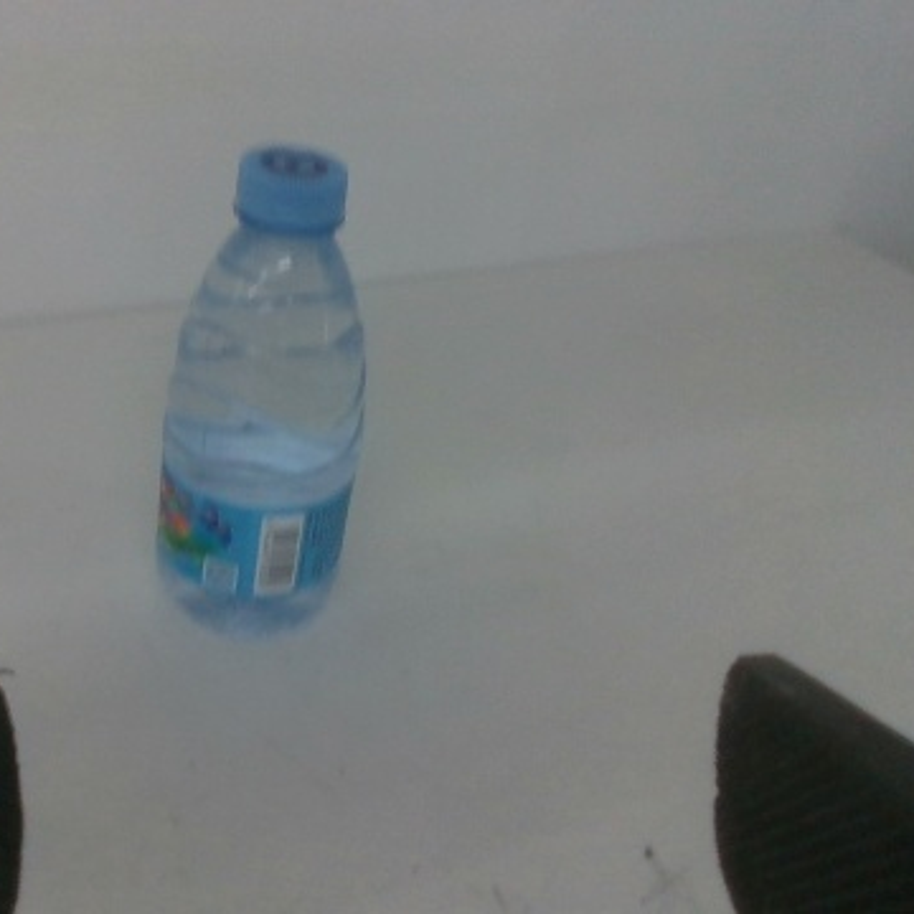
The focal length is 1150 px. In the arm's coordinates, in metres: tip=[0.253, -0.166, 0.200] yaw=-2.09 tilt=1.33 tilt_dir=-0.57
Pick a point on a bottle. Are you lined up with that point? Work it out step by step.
Bottle: at (260, 394)
Going straight down, the gripper lands: below the image
Error right in the image ≈ -0.008 m
Error up in the image ≈ 0.203 m
Image right, in the arm's axes = (cos(yaw), sin(yaw)) = (cos(-2.09), sin(-2.09)) = (-0.496, -0.868)
Image up, in the arm's axes = (-sin(yaw), cos(yaw)) = (0.868, -0.496)
Move = error right * image right + error up * image up = -0.008 * (-0.496, -0.868) + 0.203 * (0.868, -0.496) = (0.180, -0.094) m
New position = tip + move = (0.253, -0.166) + (0.180, -0.094) = (0.433, -0.260) m
Length of the move = sqrt(0.180^2 + (-0.094)^2) = 0.203 m
Lined up (within 0.02 m)? 0.203 >= 0.02, so no
